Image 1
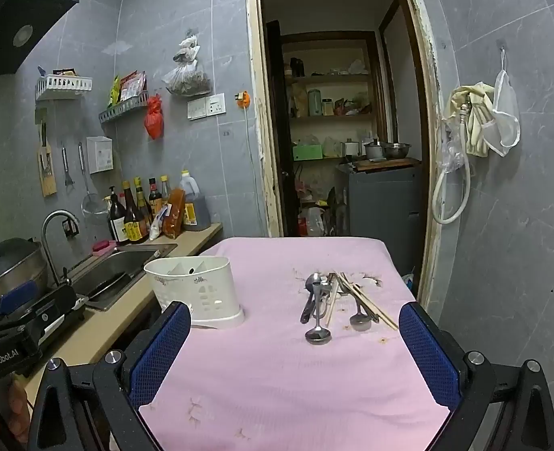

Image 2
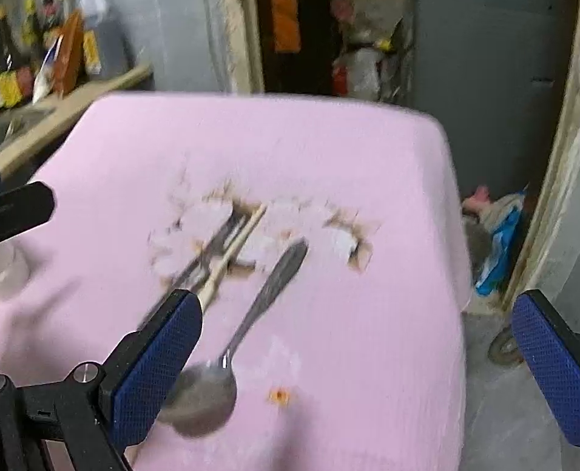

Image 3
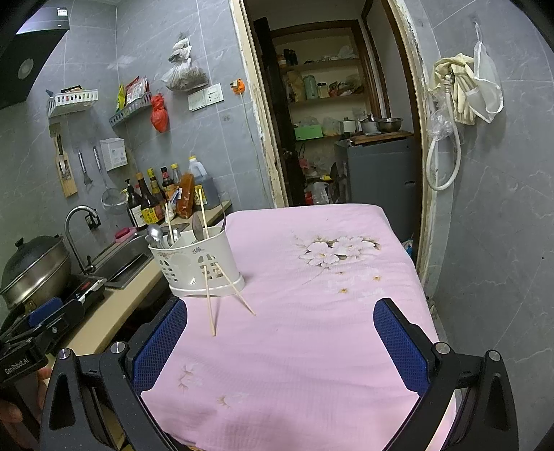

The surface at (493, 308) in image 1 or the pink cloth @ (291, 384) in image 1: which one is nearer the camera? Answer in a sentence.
That would be the pink cloth @ (291, 384) in image 1.

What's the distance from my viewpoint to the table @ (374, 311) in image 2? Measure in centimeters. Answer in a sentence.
I'd estimate 22.5 cm.

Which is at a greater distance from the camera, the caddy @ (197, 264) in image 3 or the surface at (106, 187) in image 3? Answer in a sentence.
The surface at (106, 187) in image 3 is further away.

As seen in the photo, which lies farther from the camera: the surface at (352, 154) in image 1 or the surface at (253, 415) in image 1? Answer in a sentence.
The more distant is the surface at (352, 154) in image 1.

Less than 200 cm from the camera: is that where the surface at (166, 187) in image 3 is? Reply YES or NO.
YES

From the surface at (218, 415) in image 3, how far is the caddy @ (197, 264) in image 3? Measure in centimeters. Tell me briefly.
Looks like 27.3 cm.

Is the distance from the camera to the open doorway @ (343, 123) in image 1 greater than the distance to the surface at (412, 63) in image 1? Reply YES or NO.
YES

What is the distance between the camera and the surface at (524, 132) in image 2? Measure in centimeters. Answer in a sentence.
I'd say 95.2 cm.

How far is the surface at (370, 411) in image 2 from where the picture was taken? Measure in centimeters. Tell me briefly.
Close to 17.6 cm.

